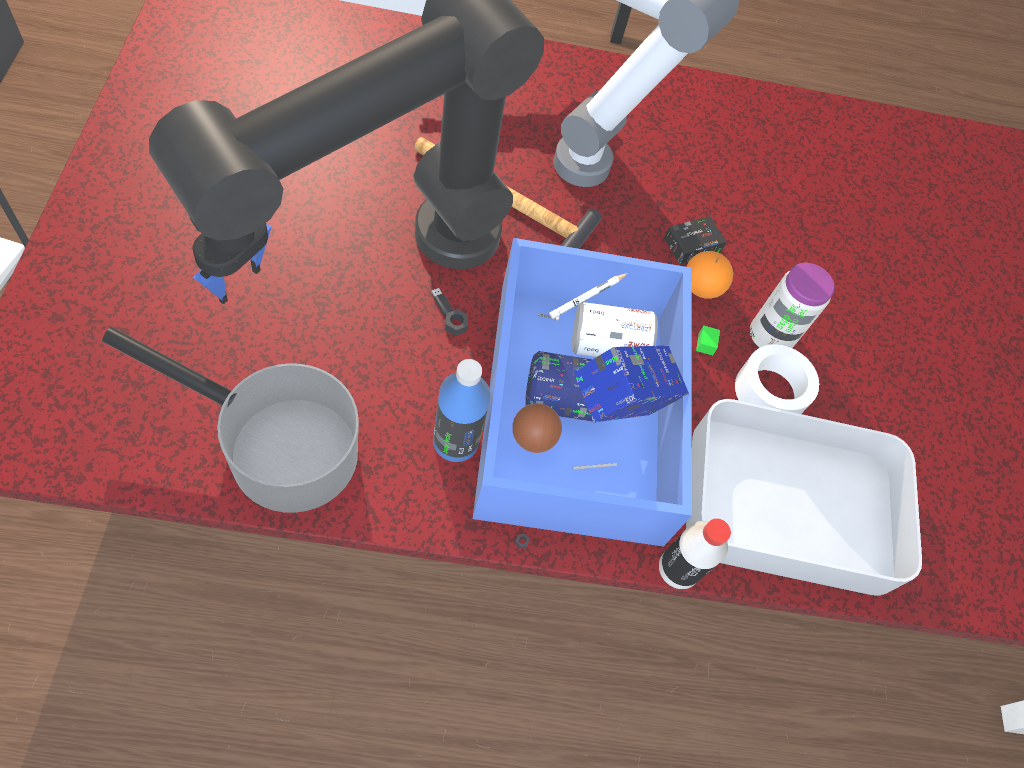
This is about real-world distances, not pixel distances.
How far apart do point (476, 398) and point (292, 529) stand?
29.6 centimetres

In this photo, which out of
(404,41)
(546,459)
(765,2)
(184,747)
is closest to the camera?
(404,41)

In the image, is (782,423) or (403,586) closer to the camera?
(782,423)

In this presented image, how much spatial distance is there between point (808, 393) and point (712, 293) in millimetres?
211

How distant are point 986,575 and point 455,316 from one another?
2.741ft

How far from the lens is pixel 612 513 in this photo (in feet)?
3.55

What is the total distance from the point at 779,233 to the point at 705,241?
0.16 meters

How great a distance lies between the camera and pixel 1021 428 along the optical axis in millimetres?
1342

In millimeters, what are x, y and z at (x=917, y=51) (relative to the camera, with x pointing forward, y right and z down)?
(2724, 1273, -1044)

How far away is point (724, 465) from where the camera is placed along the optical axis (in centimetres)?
123.6

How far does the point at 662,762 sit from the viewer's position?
1606mm

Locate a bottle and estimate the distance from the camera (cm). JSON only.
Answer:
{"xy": [695, 553], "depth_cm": 104.7}

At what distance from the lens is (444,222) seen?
1.29 metres

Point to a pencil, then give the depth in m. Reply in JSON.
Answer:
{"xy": [586, 296], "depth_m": 1.219}

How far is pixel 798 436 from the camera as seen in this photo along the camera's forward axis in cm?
126.6

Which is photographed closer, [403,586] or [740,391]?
[740,391]

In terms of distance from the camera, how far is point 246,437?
3.791 feet

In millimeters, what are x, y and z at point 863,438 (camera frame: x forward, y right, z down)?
(1240, 502, 78)

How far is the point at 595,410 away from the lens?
1.09 m
